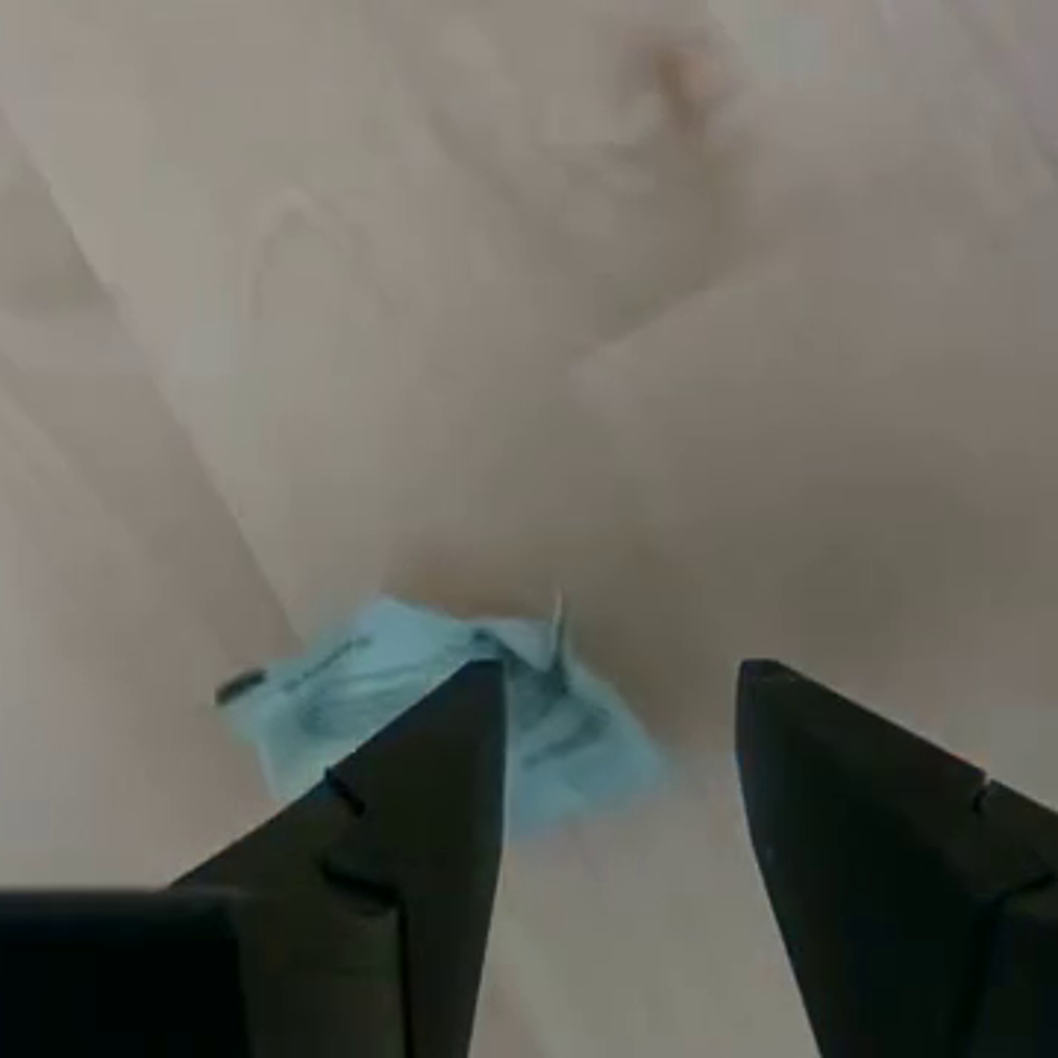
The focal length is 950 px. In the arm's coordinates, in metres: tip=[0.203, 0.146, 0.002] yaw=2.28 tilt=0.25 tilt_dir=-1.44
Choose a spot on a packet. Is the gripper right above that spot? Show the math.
Packet: pixel (351, 683)
Going straight down, the gripper lands at: (631, 652)
Error right in the picture: about -0.039 m
Error up in the picture: about -0.006 m
Picture right, in the arm's axes = (cos(yaw), sin(yaw)) = (cos(2.28), sin(2.28)) = (-0.651, 0.759)
Picture up, in the arm's axes = (-sin(yaw), cos(yaw)) = (-0.759, -0.651)
Move = error right * picture right + error up * picture up = -0.039 * (-0.651, 0.759) + (-0.006) * (-0.759, -0.651) = (0.030, -0.026) m
New position = tip + move = (0.203, 0.146) + (0.030, -0.026) = (0.233, 0.120) m
Distance to move = sqrt(0.030^2 + (-0.026)^2) = 0.040 m
Lined up (within 0.02 m)? 0.040 >= 0.02, so no
